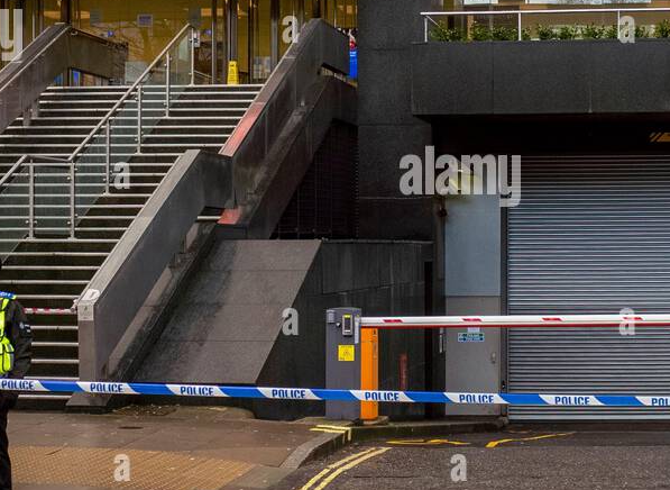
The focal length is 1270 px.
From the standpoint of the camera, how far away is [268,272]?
1601 cm

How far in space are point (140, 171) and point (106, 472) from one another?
8.47 m

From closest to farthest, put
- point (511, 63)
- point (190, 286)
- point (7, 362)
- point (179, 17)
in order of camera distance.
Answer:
point (7, 362), point (190, 286), point (511, 63), point (179, 17)

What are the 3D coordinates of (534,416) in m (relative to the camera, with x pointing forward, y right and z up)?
(22.84, 3.61, -3.10)

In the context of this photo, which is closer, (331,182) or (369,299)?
(369,299)

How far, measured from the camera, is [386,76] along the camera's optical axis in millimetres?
23140

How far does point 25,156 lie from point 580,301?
34.1 feet

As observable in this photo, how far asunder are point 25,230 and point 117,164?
1.87 m

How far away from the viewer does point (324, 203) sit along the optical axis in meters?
22.1

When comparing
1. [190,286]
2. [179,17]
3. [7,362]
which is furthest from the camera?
[179,17]

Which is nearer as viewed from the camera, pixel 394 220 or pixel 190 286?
pixel 190 286

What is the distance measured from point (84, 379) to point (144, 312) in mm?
1443

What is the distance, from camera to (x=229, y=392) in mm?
10272

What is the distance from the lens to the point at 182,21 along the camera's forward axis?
26.4m

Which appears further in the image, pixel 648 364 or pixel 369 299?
pixel 648 364

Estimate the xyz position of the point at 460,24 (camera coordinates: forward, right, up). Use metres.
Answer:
(22.61, 2.24, 3.94)

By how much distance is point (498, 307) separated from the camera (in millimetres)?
23099

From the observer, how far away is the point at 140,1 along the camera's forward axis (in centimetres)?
2671

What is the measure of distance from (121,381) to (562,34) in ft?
34.5

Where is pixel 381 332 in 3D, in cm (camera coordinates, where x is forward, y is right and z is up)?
(1870, 68, -127)

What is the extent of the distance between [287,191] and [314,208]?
1.81 metres

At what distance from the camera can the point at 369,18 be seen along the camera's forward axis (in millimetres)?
23251

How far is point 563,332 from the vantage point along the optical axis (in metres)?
23.2
